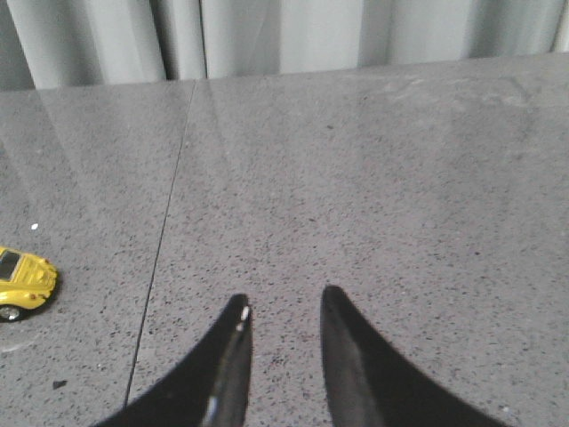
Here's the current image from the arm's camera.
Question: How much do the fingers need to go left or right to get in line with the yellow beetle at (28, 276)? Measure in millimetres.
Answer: left: 170

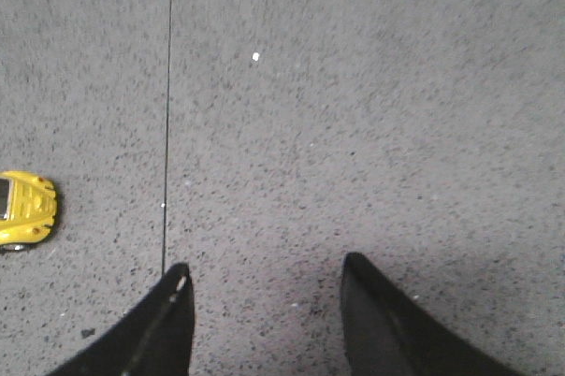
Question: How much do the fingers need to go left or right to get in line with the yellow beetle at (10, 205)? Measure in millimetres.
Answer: left: 145

